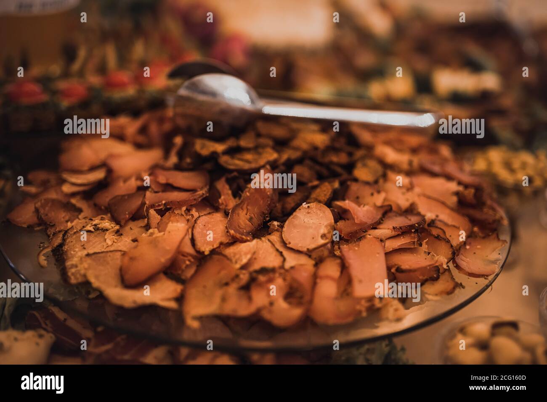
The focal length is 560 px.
1. Which item takes up more length in the real world, the metal serving tongs or the tongs handle?
A: the tongs handle
B: the metal serving tongs
B
2. Is the curled meat slice at pixel x=123, y=295 more than 7.4 centimetres wide, edge to edge?
A: Yes
B: No
B
3. What depth would a depth sensor at the camera report for the metal serving tongs?
A: 43 centimetres
B: 21 centimetres
A
